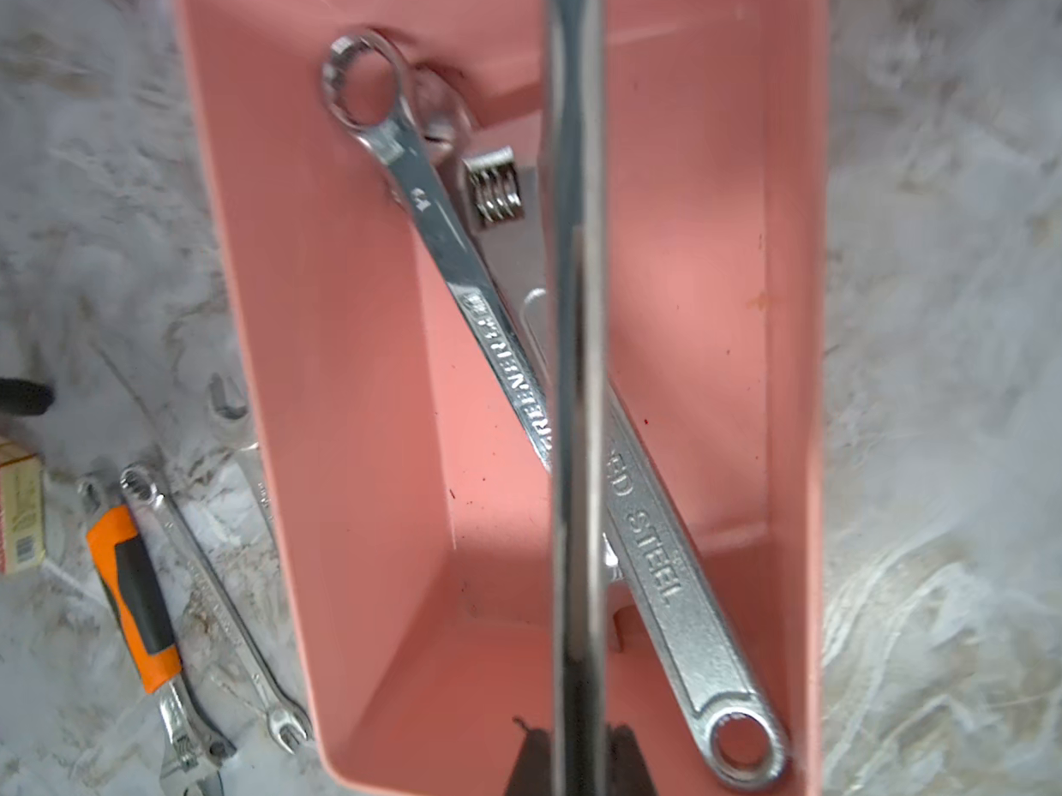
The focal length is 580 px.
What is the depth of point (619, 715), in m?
0.21
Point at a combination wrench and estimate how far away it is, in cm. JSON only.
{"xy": [145, 491], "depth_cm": 30.8}
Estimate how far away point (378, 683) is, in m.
0.21
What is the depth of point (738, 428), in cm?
21.0
